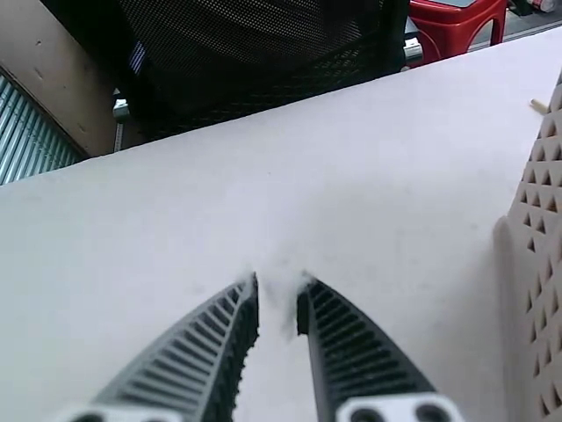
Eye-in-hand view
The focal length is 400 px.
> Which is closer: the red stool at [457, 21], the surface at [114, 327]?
The surface at [114, 327]
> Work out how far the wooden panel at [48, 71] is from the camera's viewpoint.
Around 109.9 centimetres
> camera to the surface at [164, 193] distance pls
Around 35.1 centimetres
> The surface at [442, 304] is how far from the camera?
Around 23.8 centimetres
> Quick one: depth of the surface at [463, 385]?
Around 20.8 centimetres
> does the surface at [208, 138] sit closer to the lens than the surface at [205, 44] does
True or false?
True
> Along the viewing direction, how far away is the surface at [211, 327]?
Around 10.7 centimetres
